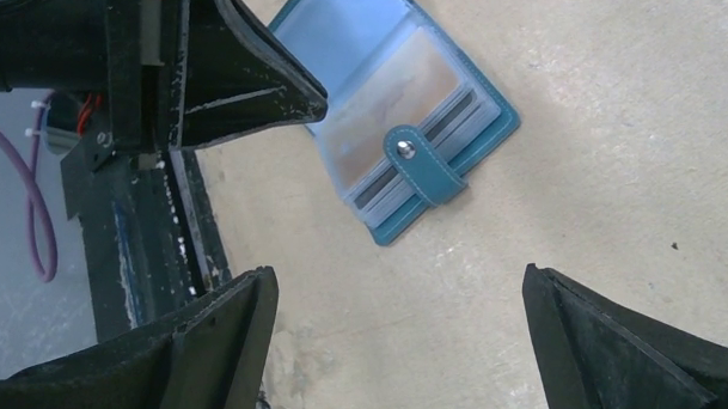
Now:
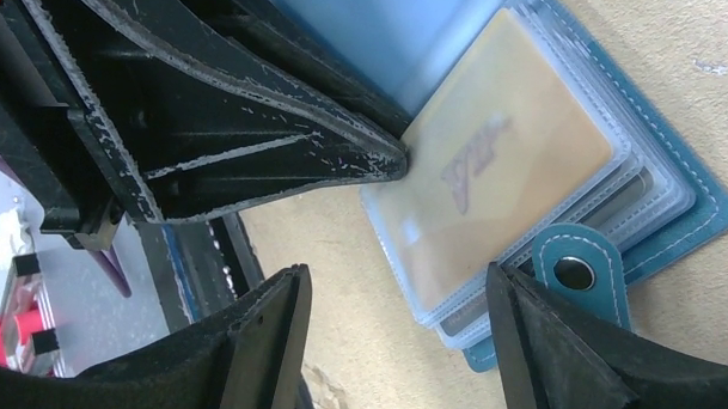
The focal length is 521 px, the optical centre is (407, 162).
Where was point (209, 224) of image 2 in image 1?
[172, 204]
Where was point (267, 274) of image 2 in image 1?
[224, 236]
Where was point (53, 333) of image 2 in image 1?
out of view
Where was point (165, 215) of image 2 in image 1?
moved
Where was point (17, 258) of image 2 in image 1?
out of view
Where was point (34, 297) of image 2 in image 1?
out of view
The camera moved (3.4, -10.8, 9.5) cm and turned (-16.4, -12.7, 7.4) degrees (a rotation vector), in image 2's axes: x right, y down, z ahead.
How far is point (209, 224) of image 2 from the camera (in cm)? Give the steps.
Same point in image 1: (172, 204)
Lens distortion: small
With the camera's turn undone = (172, 204) rotated by (16.4, 12.7, -7.4) degrees = (296, 77)
Parallax in y = 77 − 224 = -147 px
Pixels from centre = 77 − 162 = -85 px
Depth = (focal length × move down − pixels from centre × move ahead) / parallax = (521 × (-10.8) − (-85) × 9.5) / (-147) = (-5626.8 − (-807.5)) / (-147) = -4819.3 / (-147) = 32.8 cm
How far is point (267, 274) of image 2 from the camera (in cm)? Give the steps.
Same point in image 1: (224, 236)
Lens distortion: small
With the camera's turn undone = (224, 236) rotated by (16.4, 12.7, -7.4) degrees = (348, 100)
Parallax in y = 100 − 274 = -174 px
Pixels from centre = 100 − 162 = -62 px
Depth = (focal length × move down − pixels from centre × move ahead) / parallax = (521 × (-10.8) − (-62) × 9.5) / (-174) = (-5626.8 − (-589)) / (-174) = -5037.8 / (-174) = 29.0 cm
